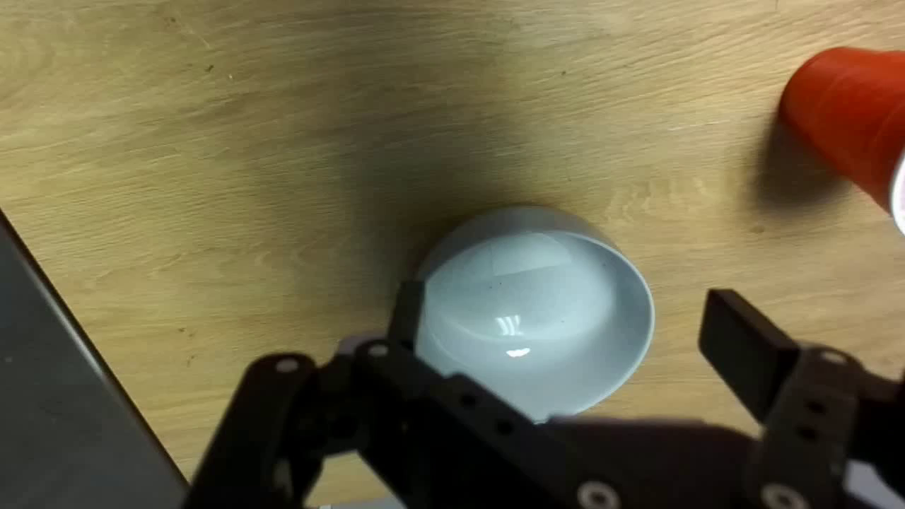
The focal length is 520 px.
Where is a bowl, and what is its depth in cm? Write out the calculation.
Pixel: (541, 305)
Endpoints: (429, 254), (640, 362)
Apparent size = √((640 - 429)² + (362 - 254)²) = 237 px
True size ≈ 17.4 cm
Distance from the camera = focal length · true size / apparent size = 520 · 17.4 / 237 = 38.2 cm
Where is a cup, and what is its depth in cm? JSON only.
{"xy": [848, 123], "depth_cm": 28.6}
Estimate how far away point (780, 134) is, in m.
0.36
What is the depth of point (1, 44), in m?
0.30
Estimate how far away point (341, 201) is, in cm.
36.7
